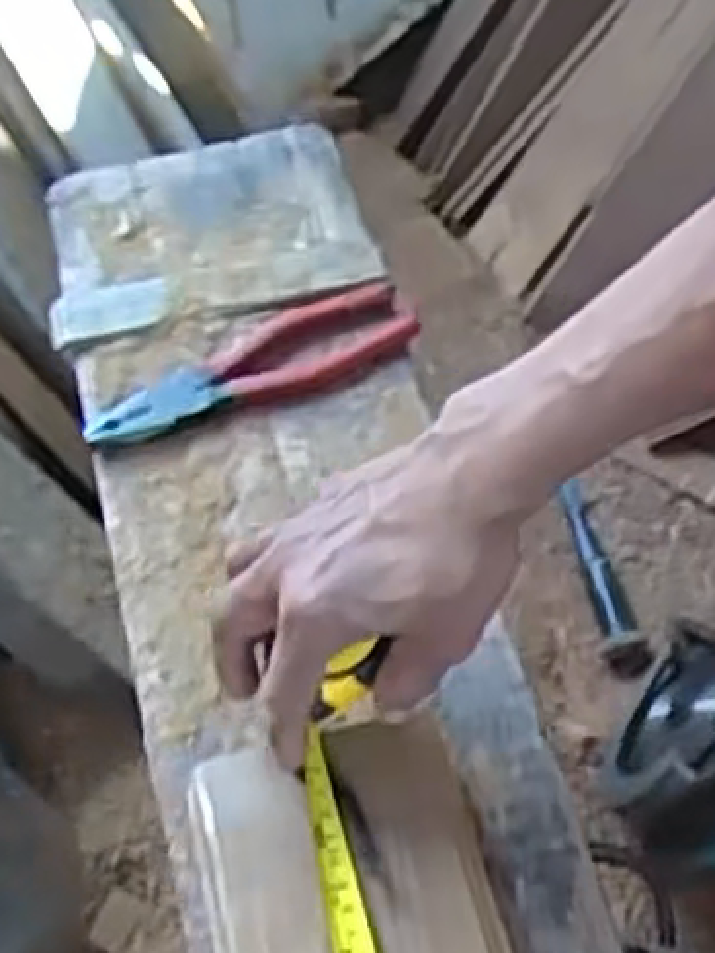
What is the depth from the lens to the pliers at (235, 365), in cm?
74.8
